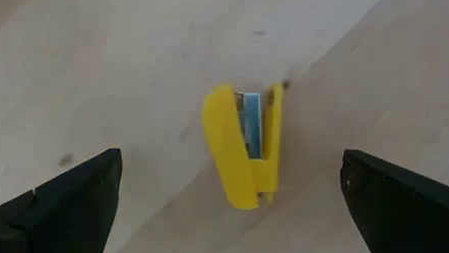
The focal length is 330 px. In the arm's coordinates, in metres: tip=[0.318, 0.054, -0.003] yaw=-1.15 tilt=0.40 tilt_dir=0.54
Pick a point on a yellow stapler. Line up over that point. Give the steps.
Yellow stapler: pixel (239, 148)
Spot straight below the gripper: (229, 159)
Gap right in the picture ≈ 0.003 m
Gap up in the picture ≈ 0.004 m
Picture right, in the arm's axes = (cos(yaw), sin(yaw)) = (cos(-1.15), sin(-1.15)) = (0.408, -0.913)
Picture up, in the arm's axes = (-sin(yaw), cos(yaw)) = (0.913, 0.408)
Move = gap right · picture right + gap up · picture up = 0.003 · (0.408, -0.913) + 0.004 · (0.913, 0.408) = (0.005, -0.001) m
Goal = tip + move = (0.318, 0.054) + (0.005, -0.001) = (0.323, 0.053) m
Distance to move = √(0.005² + (-0.001)²) = 0.005 m
Lined up to begin with (within 0.02 m)? 0.005 < 0.02, so yes
